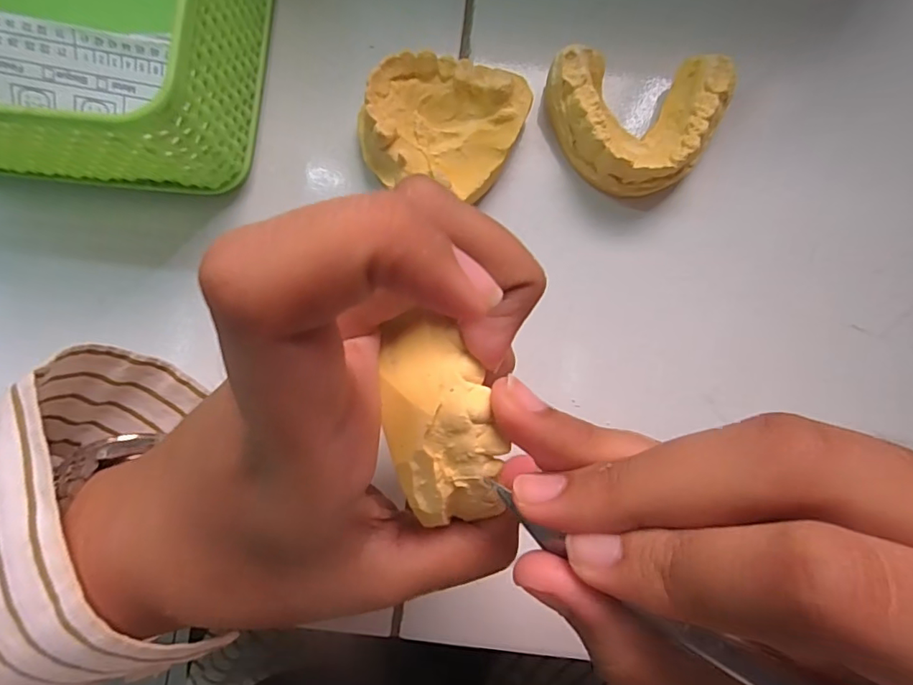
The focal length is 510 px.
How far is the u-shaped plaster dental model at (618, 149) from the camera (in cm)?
20.1
